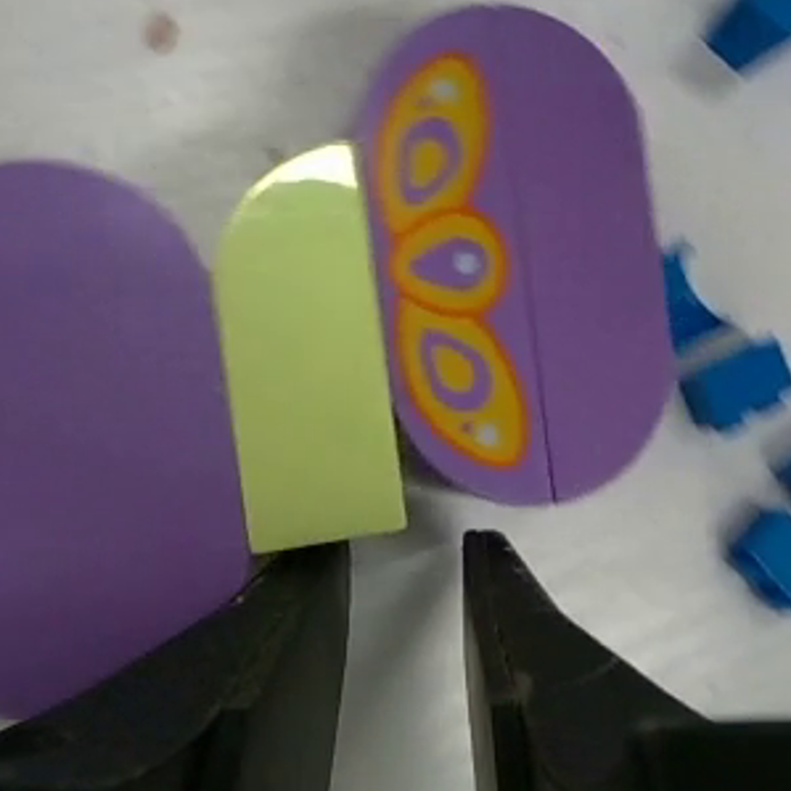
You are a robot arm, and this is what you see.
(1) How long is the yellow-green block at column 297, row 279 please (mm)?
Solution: 45 mm
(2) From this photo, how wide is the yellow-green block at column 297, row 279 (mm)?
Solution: 18 mm
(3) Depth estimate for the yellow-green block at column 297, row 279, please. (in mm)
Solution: 123 mm
